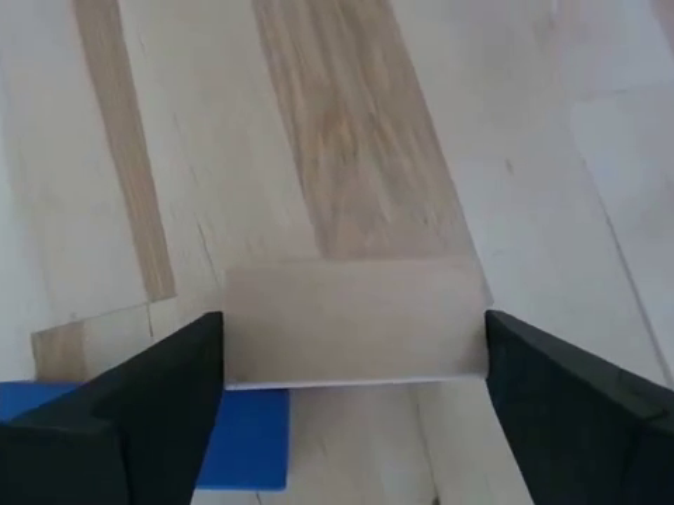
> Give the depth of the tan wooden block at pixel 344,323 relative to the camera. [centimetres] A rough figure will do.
approx. 10 centimetres
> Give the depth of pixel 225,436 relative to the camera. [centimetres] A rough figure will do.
approx. 10 centimetres
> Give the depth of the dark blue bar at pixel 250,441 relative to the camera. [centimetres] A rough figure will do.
approx. 10 centimetres
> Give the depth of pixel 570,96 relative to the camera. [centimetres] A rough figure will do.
approx. 13 centimetres
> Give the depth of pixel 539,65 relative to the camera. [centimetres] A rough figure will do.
approx. 13 centimetres
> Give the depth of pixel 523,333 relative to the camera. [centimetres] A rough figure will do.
approx. 9 centimetres
